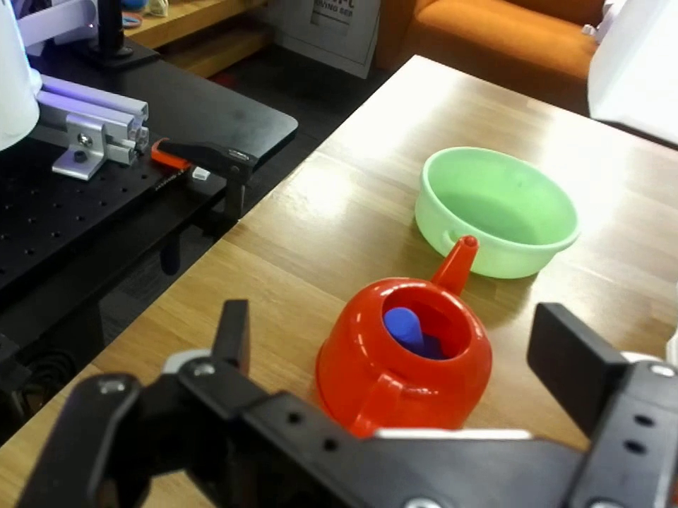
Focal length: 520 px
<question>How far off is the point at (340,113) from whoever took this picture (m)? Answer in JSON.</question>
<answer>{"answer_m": 2.295}</answer>
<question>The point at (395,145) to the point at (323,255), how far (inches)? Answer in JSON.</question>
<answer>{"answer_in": 9.3}</answer>
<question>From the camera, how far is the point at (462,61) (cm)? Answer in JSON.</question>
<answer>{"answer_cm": 218.3}</answer>
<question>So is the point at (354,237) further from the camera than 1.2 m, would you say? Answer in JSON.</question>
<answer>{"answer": false}</answer>
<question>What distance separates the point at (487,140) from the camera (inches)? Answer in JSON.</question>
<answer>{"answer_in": 28.1}</answer>
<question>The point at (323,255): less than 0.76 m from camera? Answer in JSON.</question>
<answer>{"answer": true}</answer>
